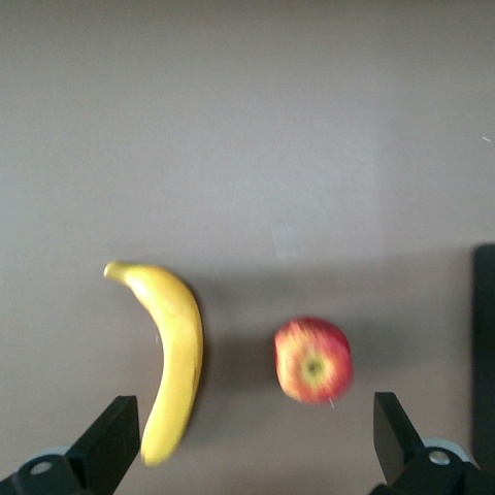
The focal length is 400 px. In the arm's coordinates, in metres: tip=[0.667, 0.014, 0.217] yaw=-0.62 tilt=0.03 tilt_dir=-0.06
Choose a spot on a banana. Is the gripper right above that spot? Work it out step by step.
Banana: at (169, 301)
Going straight down, the gripper lands at: (268, 299)
Gap right in the image ≈ -0.086 m
Gap up in the image ≈ 0.006 m
Image right, in the arm's axes = (cos(yaw), sin(yaw)) = (cos(-0.62), sin(-0.62)) = (0.814, -0.581)
Image up, in the arm's axes = (-sin(yaw), cos(yaw)) = (0.581, 0.814)
Move = gap right · image right + gap up · image up = -0.086 · (0.814, -0.581) + 0.006 · (0.581, 0.814) = (-0.067, 0.055) m
Target = tip + move = (0.667, 0.014) + (-0.067, 0.055) = (0.600, 0.069) m
Length of the move = √((-0.067)² + 0.055²) = 0.087 m
Lined up (within 0.02 m)? 0.087 ≥ 0.02, so no
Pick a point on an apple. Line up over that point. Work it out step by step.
Apple: at (314, 356)
Going straight down, the gripper lands at: (268, 299)
Gap right in the image ≈ 0.038 m
Gap up in the image ≈ -0.037 m
Image right, in the arm's axes = (cos(yaw), sin(yaw)) = (cos(-0.62), sin(-0.62)) = (0.814, -0.581)
Image up, in the arm's axes = (-sin(yaw), cos(yaw)) = (0.581, 0.814)
Move = gap right · image right + gap up · image up = 0.038 · (0.814, -0.581) + (-0.037) · (0.581, 0.814) = (0.009, -0.052) m
Target = tip + move = (0.667, 0.014) + (0.009, -0.052) = (0.676, -0.038) m
Length of the move = √(0.009² + (-0.052)²) = 0.053 m
Lined up to begin with (within 0.02 m)? 0.053 ≥ 0.02, so no
